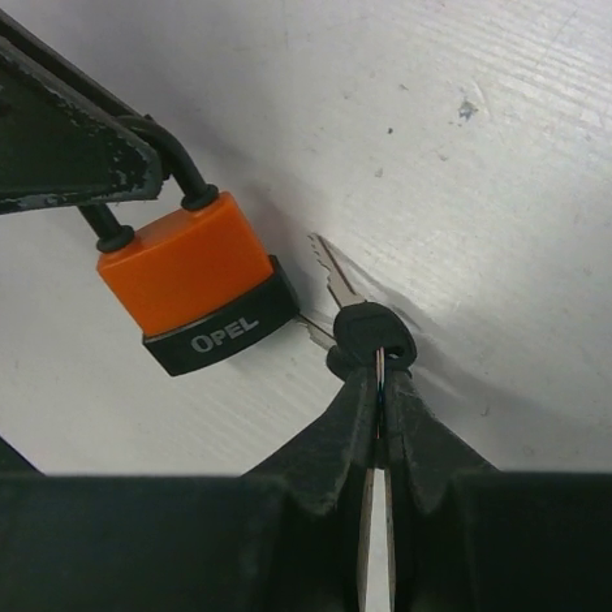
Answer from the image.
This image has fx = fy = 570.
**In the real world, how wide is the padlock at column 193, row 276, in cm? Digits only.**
4.2

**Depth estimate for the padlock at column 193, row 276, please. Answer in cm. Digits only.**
15.9

